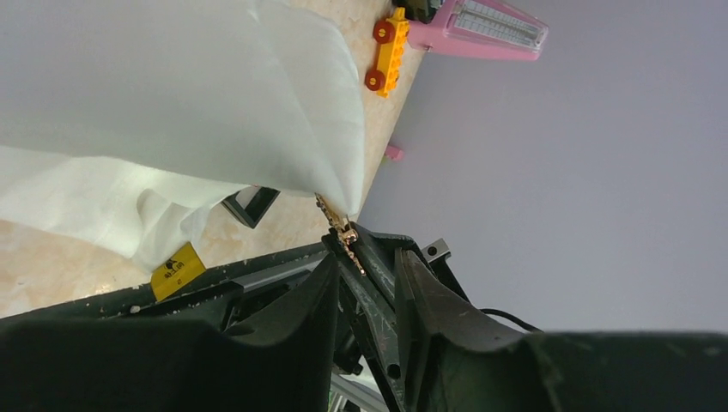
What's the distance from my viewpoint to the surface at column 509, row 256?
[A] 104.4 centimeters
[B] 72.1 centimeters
B
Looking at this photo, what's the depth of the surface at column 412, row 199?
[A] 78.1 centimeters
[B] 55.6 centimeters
A
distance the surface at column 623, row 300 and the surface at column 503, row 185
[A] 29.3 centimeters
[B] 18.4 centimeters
A
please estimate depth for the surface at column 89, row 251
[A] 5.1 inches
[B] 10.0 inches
B
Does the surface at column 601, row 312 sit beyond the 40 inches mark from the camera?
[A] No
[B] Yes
A
